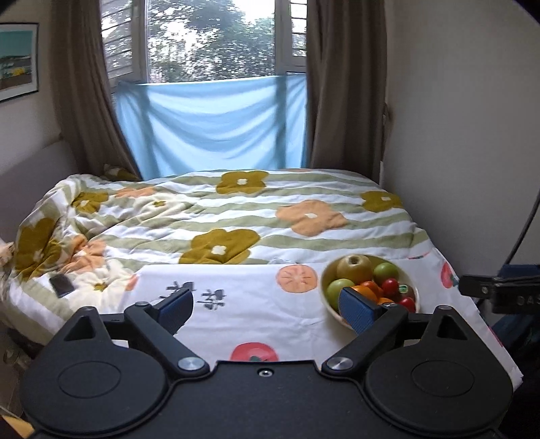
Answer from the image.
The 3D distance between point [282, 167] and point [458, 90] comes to 1.28 meters.
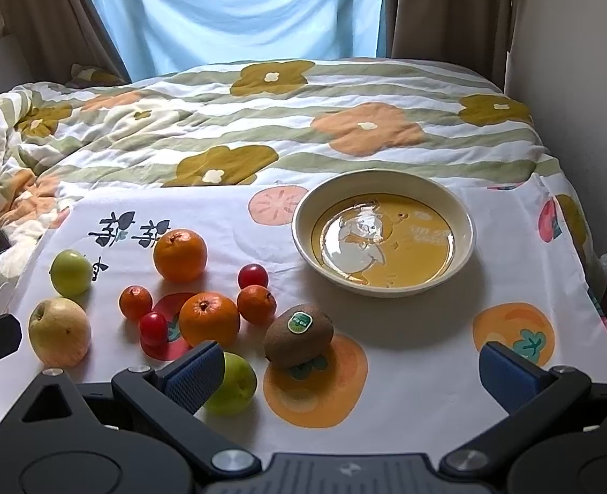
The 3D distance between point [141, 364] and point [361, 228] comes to 0.29 meters.
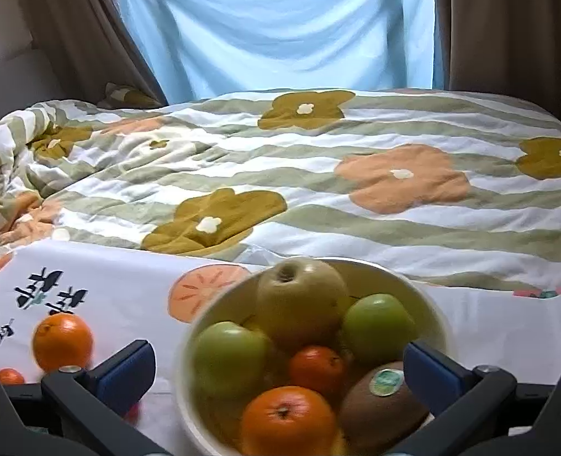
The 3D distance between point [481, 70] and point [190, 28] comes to 1.16 meters.
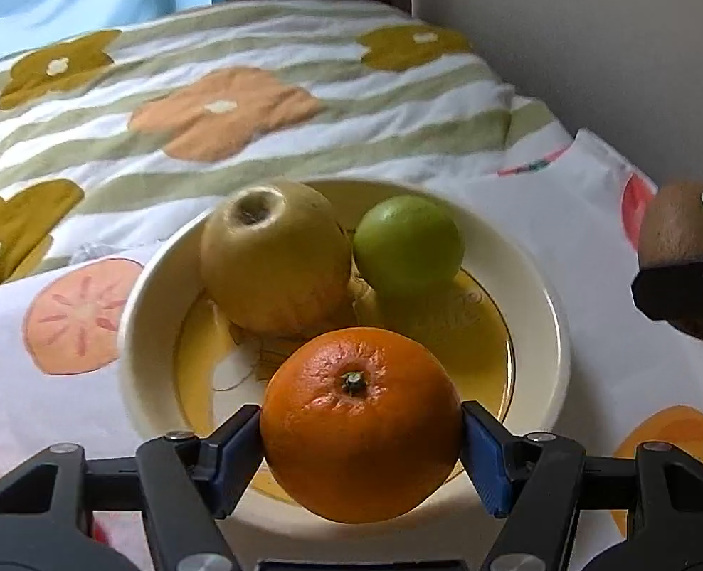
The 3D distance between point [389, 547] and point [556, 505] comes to 0.14 meters.
